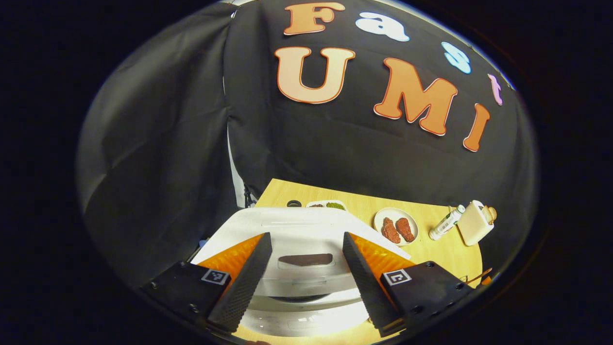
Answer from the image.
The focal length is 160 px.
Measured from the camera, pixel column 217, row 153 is 74 centimeters away.
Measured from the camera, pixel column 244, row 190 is 109 centimeters away.
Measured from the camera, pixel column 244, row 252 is 11 centimeters away.
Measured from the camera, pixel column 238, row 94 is 60 centimeters away.
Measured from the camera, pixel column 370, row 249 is 11 centimeters away.
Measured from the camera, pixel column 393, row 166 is 60 centimeters away.
